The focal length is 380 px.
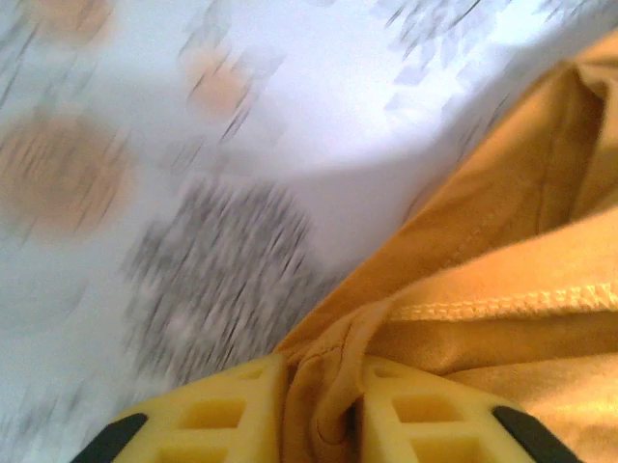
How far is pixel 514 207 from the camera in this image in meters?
0.101

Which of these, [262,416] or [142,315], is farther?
[142,315]

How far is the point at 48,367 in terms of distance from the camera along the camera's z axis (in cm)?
8.8

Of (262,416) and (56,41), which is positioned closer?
(262,416)

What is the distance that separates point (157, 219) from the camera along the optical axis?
0.301 ft

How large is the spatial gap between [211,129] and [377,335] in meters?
0.064

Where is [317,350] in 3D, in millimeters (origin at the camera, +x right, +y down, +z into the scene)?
(1, 26, 82)

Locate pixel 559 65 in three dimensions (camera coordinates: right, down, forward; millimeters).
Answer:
(73, -49, 110)

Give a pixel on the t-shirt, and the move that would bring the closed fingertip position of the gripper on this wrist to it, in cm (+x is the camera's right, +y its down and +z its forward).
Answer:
(502,289), offset (4.1, -2.1, -1.0)

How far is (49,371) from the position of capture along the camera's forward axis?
0.288 feet

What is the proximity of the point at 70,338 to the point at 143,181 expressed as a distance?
0.041m

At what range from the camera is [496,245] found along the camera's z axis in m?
0.100

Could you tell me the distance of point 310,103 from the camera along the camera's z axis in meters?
0.099

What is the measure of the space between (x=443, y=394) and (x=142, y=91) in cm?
9.5

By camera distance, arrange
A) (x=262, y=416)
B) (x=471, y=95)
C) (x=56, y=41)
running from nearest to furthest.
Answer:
(x=262, y=416) < (x=56, y=41) < (x=471, y=95)

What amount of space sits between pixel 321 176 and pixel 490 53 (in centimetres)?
6.3

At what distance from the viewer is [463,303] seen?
0.275ft

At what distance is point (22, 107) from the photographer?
0.086 m
